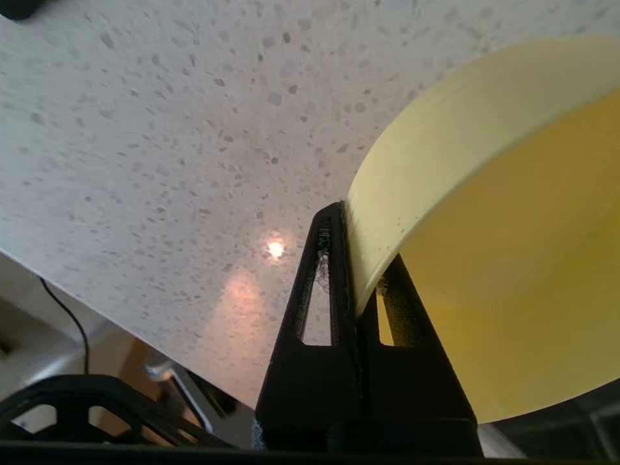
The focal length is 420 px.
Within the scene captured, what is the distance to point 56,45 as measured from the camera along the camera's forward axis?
0.446 feet

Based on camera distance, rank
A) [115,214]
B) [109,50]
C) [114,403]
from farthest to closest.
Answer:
1. [114,403]
2. [115,214]
3. [109,50]

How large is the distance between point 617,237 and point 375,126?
98 millimetres

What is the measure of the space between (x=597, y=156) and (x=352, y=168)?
0.084 m

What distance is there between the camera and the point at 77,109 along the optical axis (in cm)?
14.9

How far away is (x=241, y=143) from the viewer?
15.9cm

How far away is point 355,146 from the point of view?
0.529ft

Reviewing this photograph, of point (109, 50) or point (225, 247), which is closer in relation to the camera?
point (109, 50)

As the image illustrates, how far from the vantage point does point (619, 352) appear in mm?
148

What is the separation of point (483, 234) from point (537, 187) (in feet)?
0.086

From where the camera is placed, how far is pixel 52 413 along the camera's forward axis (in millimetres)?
275

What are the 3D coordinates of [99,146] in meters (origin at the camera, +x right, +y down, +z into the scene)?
(-0.080, -0.033, 0.158)

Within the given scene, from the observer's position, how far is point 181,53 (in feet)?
0.456

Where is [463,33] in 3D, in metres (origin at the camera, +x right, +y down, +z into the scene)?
(0.050, -0.065, 0.138)

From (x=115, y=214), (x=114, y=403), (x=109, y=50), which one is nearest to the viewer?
(x=109, y=50)

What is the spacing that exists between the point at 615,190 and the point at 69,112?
197 millimetres

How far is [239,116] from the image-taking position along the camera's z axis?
0.153 m

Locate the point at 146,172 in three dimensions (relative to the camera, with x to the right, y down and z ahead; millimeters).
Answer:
(-65, -24, 165)

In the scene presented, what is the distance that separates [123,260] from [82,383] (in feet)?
0.488

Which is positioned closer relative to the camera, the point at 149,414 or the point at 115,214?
the point at 115,214

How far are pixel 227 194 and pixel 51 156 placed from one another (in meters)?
0.069

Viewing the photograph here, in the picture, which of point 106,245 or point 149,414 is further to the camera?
point 149,414

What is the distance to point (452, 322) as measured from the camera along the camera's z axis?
0.175 meters
